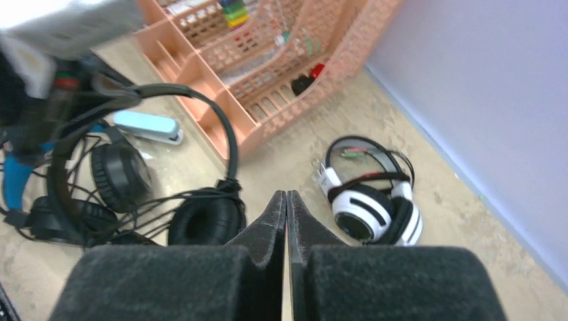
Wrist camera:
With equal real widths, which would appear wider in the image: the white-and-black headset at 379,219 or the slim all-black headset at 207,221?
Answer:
The slim all-black headset
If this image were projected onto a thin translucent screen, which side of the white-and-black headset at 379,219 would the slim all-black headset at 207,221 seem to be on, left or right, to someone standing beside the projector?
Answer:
Left
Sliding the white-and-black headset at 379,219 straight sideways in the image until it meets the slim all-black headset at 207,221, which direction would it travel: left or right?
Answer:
Left
